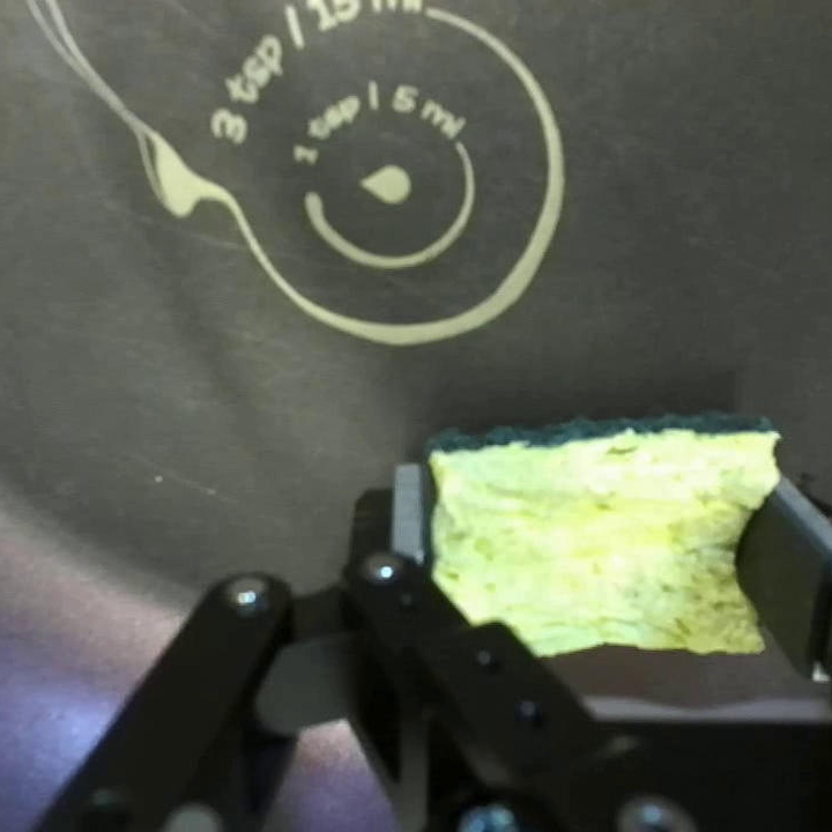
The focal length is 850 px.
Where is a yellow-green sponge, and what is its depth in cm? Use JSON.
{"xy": [595, 543], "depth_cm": 15.7}
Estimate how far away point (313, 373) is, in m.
0.17
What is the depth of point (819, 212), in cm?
13.9
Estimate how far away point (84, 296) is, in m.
0.16
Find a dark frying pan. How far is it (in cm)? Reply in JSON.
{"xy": [29, 289], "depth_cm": 16.2}
